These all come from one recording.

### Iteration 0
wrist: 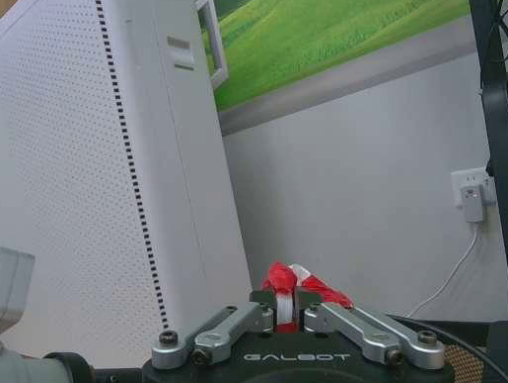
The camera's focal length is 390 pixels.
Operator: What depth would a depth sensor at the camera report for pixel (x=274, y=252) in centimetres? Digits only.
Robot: 127.6
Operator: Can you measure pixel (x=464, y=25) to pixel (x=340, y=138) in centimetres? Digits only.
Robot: 38.7
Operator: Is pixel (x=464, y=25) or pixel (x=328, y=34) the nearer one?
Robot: pixel (x=464, y=25)
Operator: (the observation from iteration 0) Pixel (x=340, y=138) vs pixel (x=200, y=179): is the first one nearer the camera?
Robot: no

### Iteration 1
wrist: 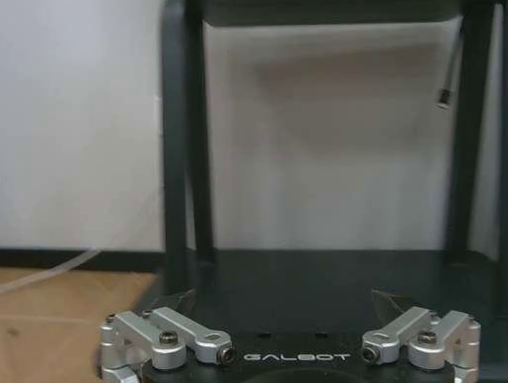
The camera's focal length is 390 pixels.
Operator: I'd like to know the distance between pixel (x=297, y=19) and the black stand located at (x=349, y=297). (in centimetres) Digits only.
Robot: 51.7
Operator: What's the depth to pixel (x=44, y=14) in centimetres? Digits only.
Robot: 90.0
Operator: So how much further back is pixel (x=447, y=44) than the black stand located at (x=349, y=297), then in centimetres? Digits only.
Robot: 13.4
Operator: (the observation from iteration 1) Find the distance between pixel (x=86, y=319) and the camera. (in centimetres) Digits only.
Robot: 76.9
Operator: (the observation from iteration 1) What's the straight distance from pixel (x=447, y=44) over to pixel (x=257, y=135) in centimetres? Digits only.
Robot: 44.0
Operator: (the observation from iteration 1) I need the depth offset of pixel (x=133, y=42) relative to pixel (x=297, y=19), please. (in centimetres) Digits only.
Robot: 15.2
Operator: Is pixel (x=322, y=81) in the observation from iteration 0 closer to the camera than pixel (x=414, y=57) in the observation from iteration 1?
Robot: no
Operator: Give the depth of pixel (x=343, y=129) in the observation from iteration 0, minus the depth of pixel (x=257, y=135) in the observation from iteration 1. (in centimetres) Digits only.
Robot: 18.5
